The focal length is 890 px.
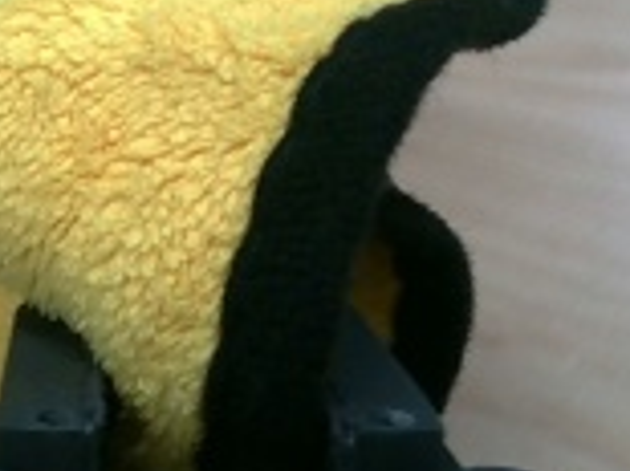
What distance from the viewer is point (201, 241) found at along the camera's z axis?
8.0cm

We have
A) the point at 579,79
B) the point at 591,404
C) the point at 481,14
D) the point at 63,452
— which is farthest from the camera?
the point at 579,79

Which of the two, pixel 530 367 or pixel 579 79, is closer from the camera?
pixel 530 367

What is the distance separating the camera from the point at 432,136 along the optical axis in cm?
22.5

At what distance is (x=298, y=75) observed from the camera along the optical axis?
8.5 cm

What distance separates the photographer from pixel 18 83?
84 mm

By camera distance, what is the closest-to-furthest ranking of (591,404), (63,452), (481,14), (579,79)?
(63,452), (481,14), (591,404), (579,79)

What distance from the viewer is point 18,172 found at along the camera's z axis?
0.082 meters

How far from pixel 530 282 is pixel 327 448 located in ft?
0.413

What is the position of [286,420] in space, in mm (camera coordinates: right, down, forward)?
(-3, 16, 79)

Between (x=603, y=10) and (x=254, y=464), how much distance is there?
20.8 cm

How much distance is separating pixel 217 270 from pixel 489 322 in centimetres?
11.8

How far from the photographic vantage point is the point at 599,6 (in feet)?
0.845

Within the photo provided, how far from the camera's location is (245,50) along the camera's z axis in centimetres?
8.5

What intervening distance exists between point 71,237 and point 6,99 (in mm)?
15

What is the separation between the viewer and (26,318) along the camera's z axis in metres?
0.086

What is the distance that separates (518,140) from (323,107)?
150 millimetres

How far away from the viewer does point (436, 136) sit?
0.225 meters

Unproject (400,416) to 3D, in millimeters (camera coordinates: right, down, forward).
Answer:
(7, 15, 77)

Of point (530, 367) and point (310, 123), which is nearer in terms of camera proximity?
point (310, 123)

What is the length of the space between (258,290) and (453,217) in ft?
0.438

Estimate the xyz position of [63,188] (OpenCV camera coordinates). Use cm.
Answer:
(-2.4, -0.5, 8.2)
